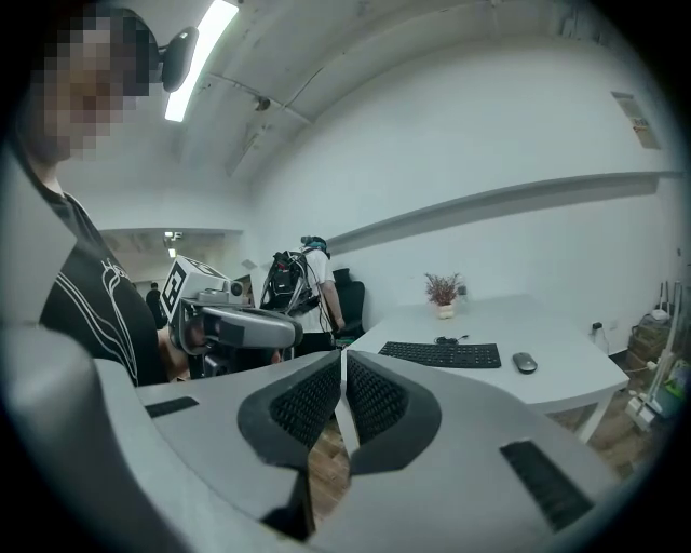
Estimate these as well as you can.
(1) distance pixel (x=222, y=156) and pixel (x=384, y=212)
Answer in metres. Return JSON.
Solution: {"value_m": 2.71}
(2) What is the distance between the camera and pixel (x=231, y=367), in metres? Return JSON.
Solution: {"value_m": 0.15}
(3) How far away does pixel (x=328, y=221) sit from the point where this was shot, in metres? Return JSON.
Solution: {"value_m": 1.60}
